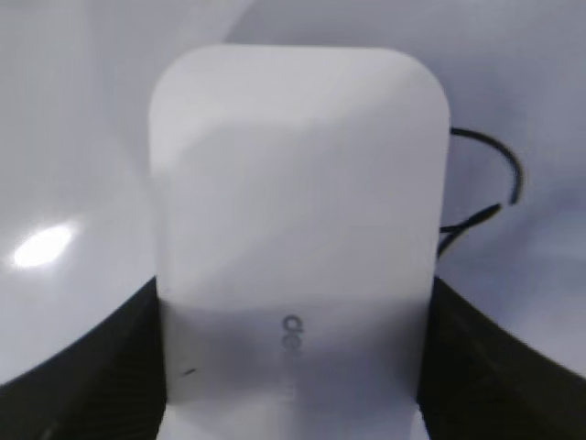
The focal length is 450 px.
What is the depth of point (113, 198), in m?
0.144
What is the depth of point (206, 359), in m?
0.101
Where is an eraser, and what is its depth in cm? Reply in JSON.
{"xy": [298, 229], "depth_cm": 9.3}
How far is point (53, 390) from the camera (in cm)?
6.9
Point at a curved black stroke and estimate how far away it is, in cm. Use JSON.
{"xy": [518, 173], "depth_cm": 14.6}
